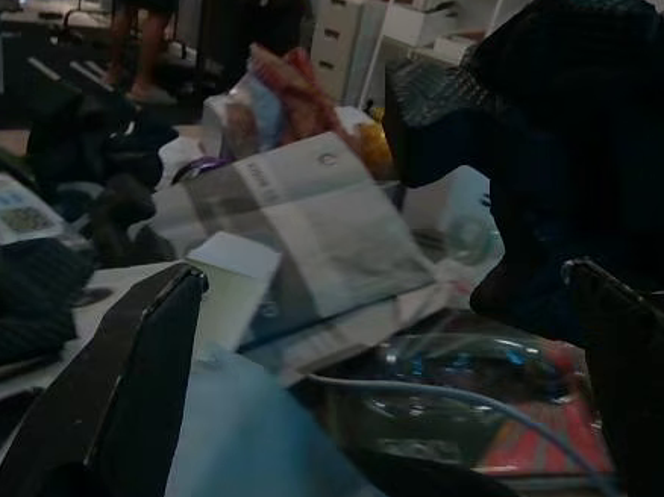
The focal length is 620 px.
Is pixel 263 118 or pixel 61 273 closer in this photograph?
pixel 61 273

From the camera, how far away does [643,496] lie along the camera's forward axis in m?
0.08

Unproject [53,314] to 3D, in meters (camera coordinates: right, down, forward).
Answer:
(-0.089, 0.021, 0.201)

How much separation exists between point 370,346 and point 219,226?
116 millimetres

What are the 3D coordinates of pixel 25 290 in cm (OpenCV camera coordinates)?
(-9.8, 1.3, 20.0)

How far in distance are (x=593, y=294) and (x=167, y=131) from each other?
391mm

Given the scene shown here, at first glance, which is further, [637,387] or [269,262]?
[269,262]

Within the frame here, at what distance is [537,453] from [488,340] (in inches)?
2.54

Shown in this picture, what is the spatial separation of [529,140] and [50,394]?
4.65 inches

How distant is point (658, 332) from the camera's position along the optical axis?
3.17 inches

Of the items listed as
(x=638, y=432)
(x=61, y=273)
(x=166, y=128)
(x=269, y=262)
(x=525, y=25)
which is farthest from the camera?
(x=166, y=128)

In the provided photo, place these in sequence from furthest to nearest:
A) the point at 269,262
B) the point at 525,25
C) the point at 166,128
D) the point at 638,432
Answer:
1. the point at 166,128
2. the point at 269,262
3. the point at 525,25
4. the point at 638,432

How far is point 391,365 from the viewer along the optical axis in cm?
31.4

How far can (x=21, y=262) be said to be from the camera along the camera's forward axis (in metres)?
0.20

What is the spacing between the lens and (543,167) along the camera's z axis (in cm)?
15.1

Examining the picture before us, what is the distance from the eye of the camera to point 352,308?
33.6cm

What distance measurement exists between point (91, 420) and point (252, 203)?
0.31m

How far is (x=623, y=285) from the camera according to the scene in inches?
3.64

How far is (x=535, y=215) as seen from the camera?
160 millimetres

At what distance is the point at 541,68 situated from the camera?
0.15 m

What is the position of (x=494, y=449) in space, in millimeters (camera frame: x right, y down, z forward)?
(76, 93, 295)

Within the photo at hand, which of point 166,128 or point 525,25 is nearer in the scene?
point 525,25
